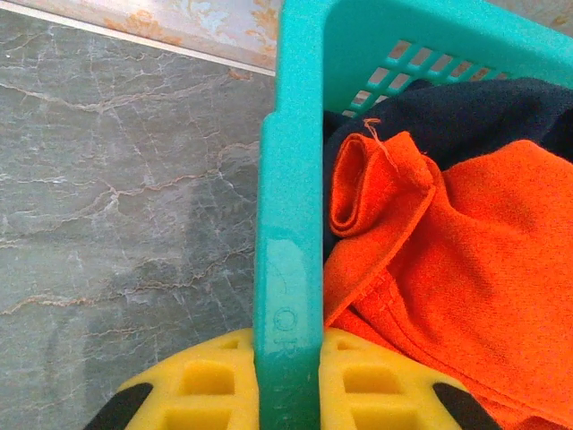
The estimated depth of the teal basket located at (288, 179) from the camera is 8.6 cm.
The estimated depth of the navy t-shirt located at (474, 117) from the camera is 11.1 cm.
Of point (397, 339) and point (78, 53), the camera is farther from point (78, 53).
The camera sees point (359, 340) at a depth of 8.1 cm.
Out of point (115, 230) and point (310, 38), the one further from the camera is point (115, 230).
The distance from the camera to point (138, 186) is 17.3 cm.
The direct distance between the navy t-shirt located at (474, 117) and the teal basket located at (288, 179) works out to 6.8 cm.
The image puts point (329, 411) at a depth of 5.7 cm.
